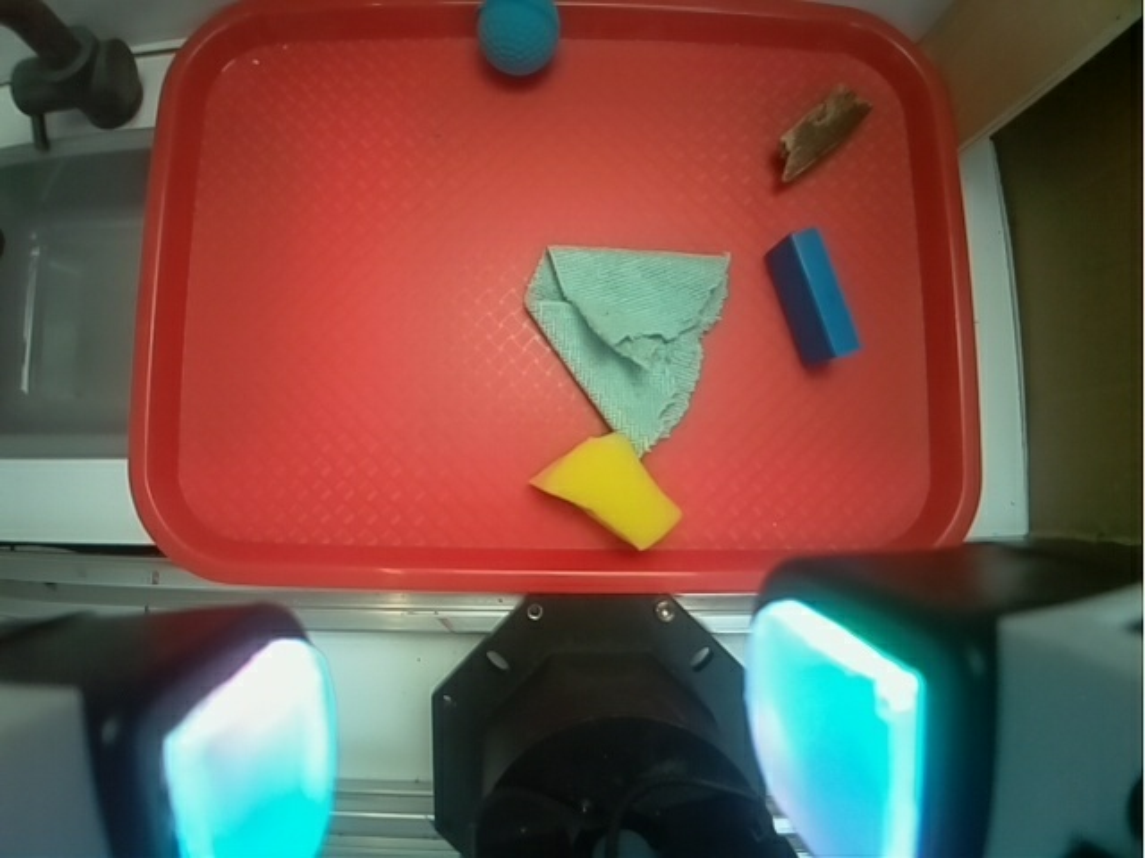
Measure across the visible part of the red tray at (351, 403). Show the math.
Physical size ~ 40.5 cm
Opposite edges: (142, 295), (968, 295)
Size in pixels = 968 - 142 = 826 px
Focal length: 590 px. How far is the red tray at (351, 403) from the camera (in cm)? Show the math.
Depth = focal length * physical size / size in pixels = 590 * 40.5 / 826 = 28.9 cm
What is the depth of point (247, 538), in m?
0.280
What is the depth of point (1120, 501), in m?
0.243
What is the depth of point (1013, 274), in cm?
30.0
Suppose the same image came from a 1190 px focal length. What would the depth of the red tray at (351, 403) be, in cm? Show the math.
Depth = focal length * physical size / size in pixels = 1190 * 40.5 / 826 = 58.3 cm
